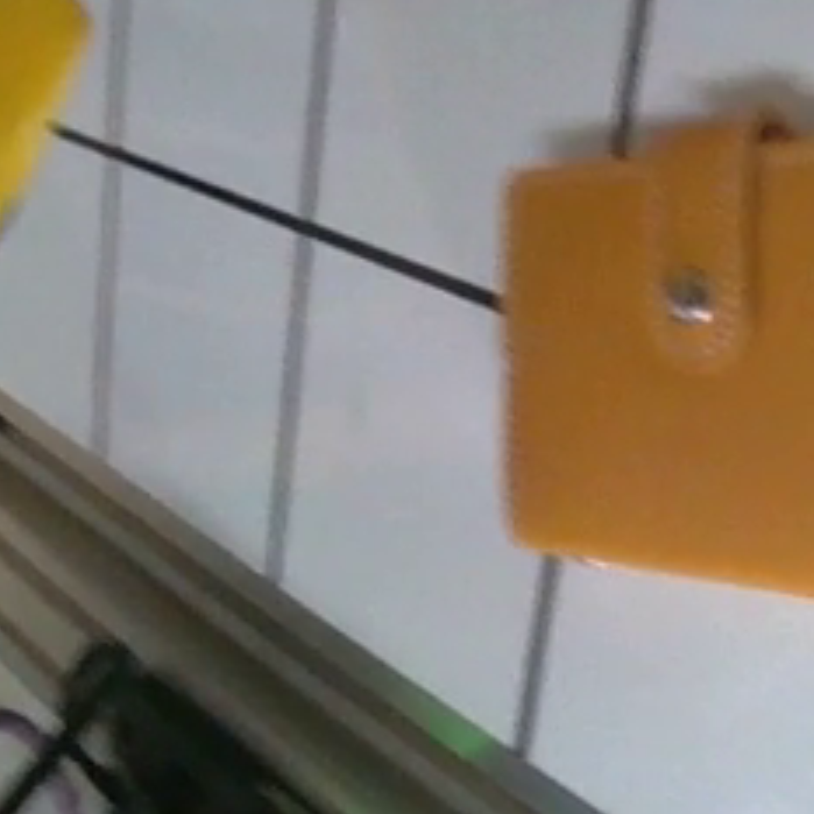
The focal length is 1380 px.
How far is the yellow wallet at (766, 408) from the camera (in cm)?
23.1
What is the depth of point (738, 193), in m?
0.227
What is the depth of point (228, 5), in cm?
35.7
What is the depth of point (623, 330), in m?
0.252
